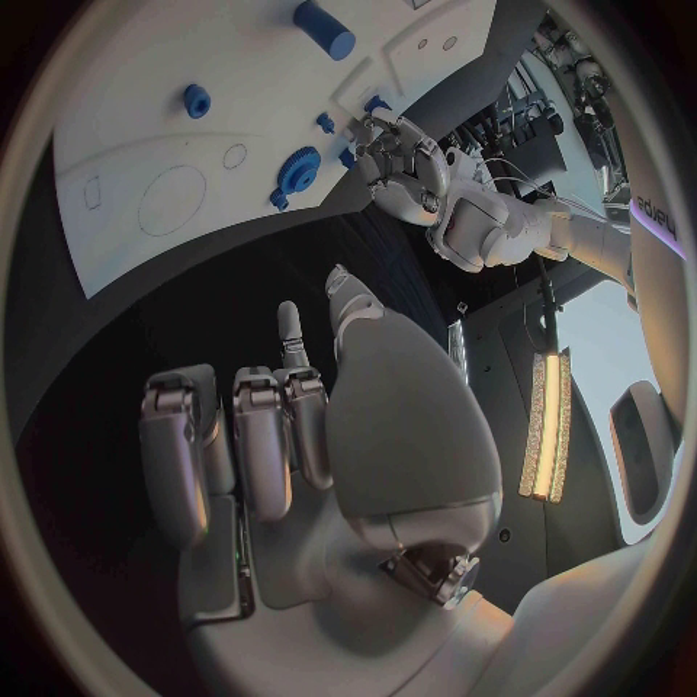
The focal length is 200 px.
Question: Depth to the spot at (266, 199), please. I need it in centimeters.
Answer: 22.3 cm or so.

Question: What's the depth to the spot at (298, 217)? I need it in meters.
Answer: 0.369 m or so.

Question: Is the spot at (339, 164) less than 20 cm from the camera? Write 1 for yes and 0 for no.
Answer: 0

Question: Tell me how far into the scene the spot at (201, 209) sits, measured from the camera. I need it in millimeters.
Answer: It's roughly 146 mm from the lens.

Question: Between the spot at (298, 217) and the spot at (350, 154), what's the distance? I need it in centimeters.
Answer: ~15.9 cm

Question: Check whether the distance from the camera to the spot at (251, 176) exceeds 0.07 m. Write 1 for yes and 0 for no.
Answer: 1

